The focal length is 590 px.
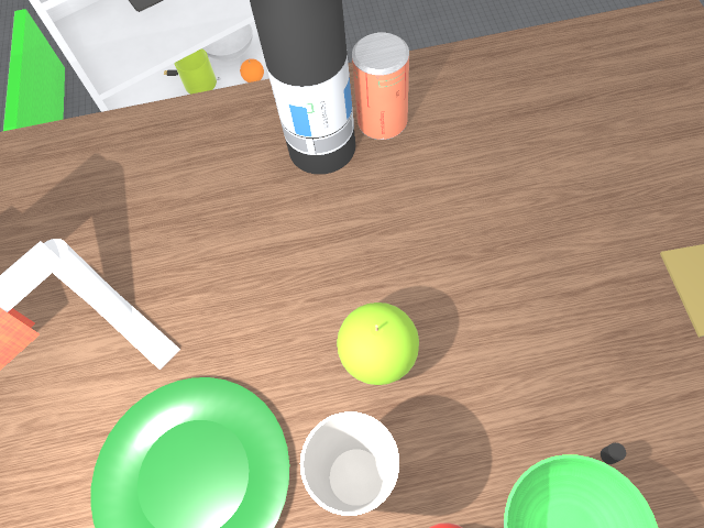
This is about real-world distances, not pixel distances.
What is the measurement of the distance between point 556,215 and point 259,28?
395mm

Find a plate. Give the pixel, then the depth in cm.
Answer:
(193, 461), 59.6 cm

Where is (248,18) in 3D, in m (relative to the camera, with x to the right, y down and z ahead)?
(-0.250, -0.592, 1.423)

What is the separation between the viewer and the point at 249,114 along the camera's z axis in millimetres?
804

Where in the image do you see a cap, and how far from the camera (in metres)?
[613, 453], 0.553 metres

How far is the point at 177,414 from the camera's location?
615 mm

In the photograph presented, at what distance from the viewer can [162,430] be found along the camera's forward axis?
0.61 m

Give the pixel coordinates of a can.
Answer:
(381, 85)

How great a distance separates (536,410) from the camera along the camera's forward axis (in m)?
0.60

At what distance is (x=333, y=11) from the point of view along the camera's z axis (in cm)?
55.5

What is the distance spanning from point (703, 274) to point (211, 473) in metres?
0.57

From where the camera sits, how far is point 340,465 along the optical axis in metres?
0.58

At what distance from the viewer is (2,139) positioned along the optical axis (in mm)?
814

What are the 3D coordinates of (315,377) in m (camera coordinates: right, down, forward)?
(-0.039, 0.122, 0.631)

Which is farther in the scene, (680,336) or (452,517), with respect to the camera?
(680,336)

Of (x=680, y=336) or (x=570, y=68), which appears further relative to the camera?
(x=570, y=68)

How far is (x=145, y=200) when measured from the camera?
0.75 meters

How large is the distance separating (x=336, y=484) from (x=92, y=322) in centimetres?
33.4

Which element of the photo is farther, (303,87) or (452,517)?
(303,87)

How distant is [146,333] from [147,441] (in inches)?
4.60

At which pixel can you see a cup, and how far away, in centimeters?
[349,463], 58.5 centimeters
